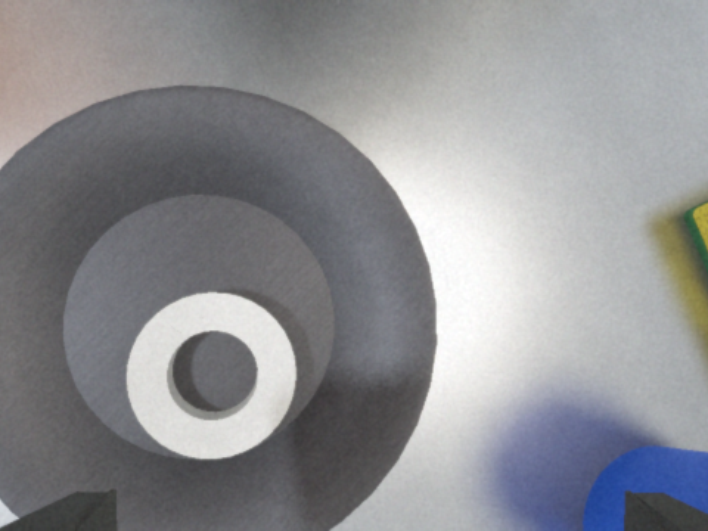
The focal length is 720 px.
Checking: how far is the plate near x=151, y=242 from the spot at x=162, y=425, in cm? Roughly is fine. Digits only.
7
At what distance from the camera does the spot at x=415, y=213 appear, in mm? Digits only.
294
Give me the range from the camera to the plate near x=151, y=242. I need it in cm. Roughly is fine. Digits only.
27
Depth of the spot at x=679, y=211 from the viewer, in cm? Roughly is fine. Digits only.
31
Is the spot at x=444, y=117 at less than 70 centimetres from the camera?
Yes
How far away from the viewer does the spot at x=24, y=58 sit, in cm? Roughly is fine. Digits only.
27
